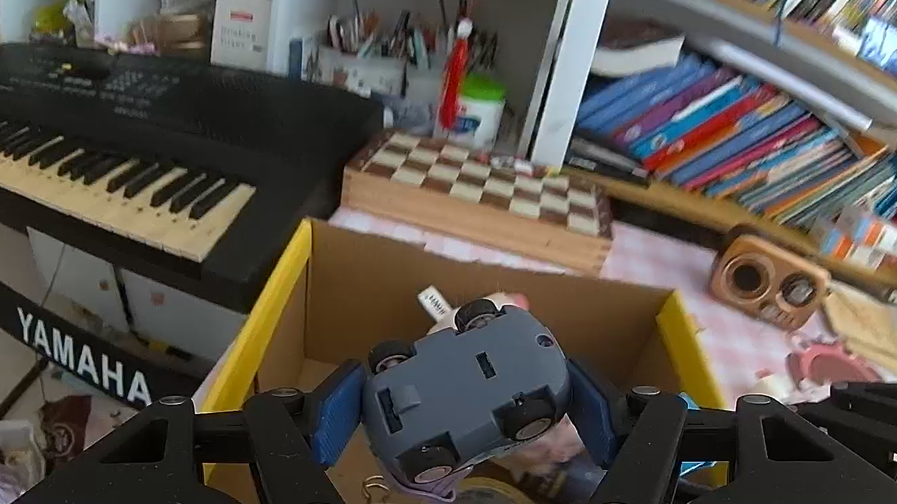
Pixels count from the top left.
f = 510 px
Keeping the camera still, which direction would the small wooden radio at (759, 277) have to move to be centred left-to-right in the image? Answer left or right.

left

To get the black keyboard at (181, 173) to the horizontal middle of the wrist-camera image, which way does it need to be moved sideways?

right

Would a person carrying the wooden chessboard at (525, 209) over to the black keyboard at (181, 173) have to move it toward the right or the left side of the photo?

left

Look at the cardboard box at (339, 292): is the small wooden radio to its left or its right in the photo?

right

